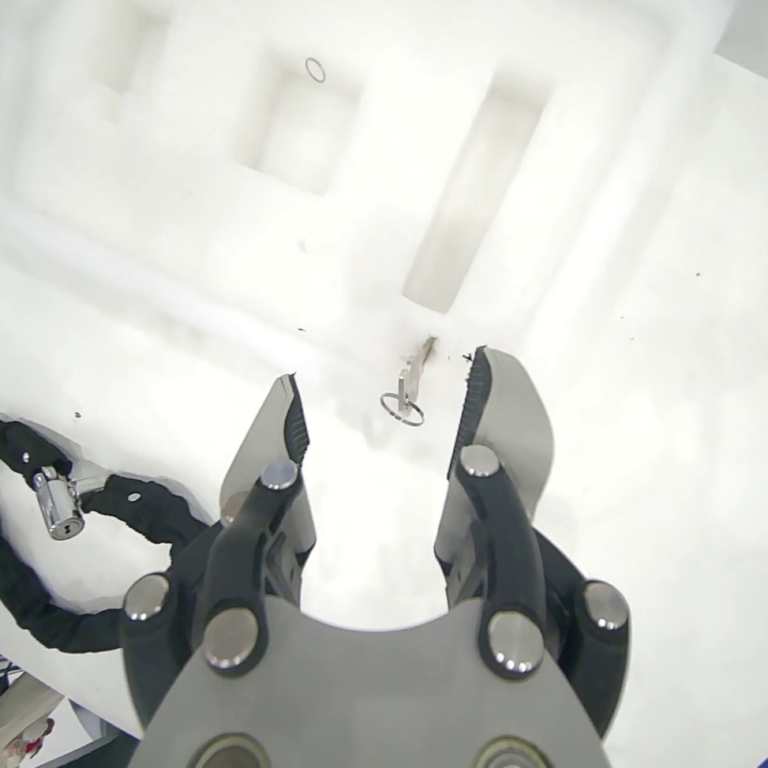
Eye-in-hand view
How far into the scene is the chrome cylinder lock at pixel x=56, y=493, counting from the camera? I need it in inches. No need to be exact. 9 inches.
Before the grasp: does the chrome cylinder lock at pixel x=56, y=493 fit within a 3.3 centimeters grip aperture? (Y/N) Y.
